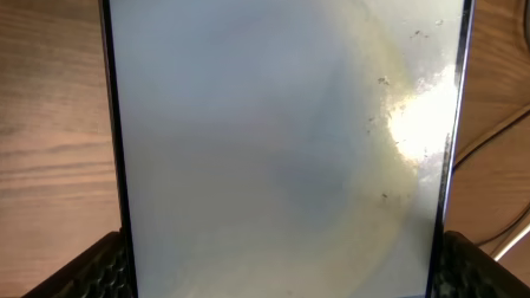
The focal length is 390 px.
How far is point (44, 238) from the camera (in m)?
0.31
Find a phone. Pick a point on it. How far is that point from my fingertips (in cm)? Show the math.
Where the fingertips would meet: pixel (264, 255), depth: about 9.5 cm
Phone: pixel (286, 11), depth: about 7.8 cm
Forward = object depth - fingertip depth = 7.8 - 9.5 = -1.7 cm
Right of the fingertips: about 0.5 cm
Down from the fingertips: about -5.6 cm
Straight-line distance = sqrt(forward^2 + right^2 + down^2) = sqrt((-1.7)^2 + 0.5^2 + (-5.6)^2) = 5.9 cm
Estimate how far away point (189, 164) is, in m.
0.09
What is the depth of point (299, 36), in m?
0.08
